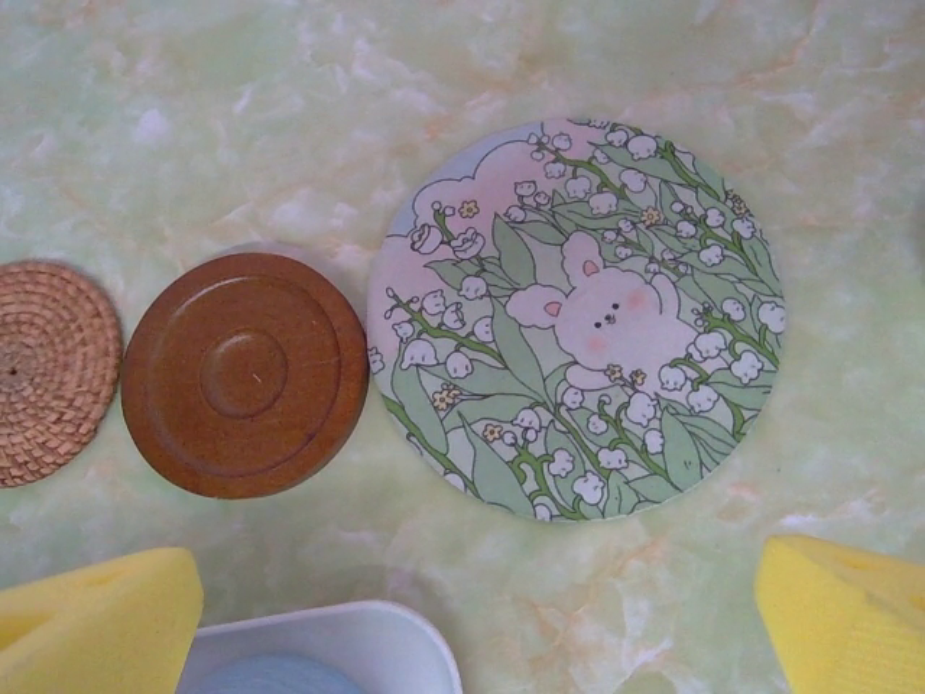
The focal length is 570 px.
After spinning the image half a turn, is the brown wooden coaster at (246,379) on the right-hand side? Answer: yes
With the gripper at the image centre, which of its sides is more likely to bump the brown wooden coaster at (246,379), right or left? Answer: left
